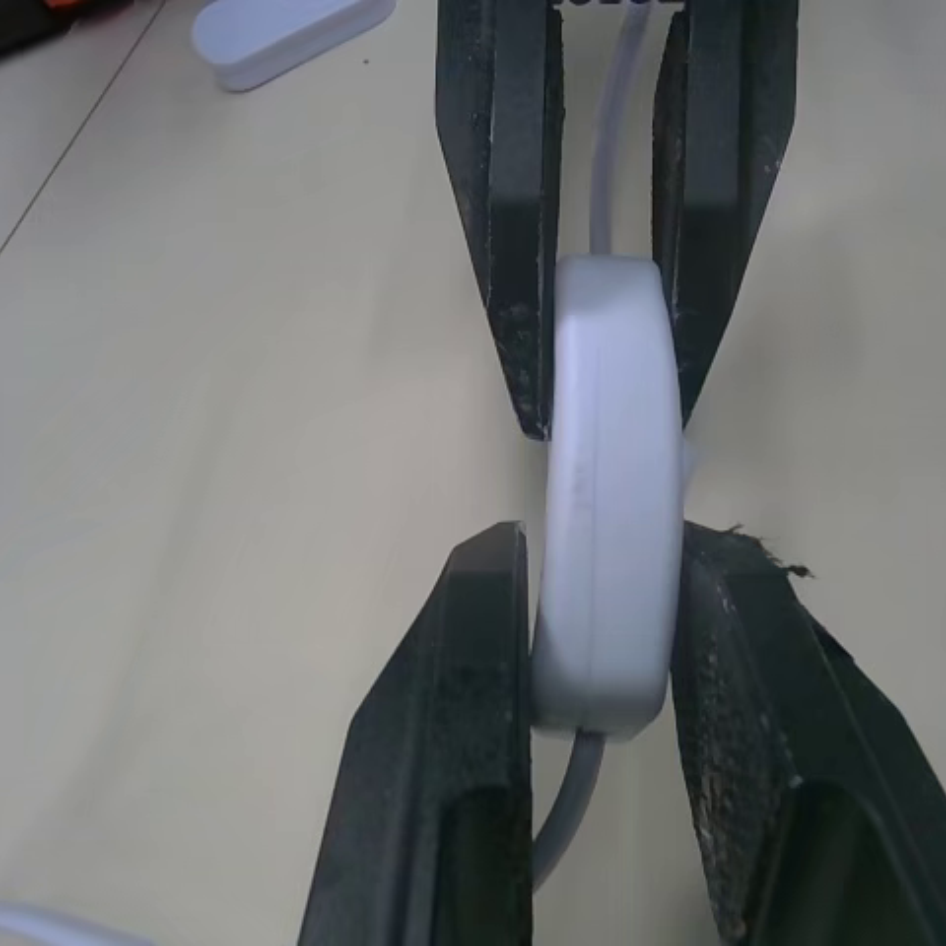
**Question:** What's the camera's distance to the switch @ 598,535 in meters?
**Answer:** 0.077 m

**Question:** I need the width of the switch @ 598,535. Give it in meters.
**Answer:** 0.014 m

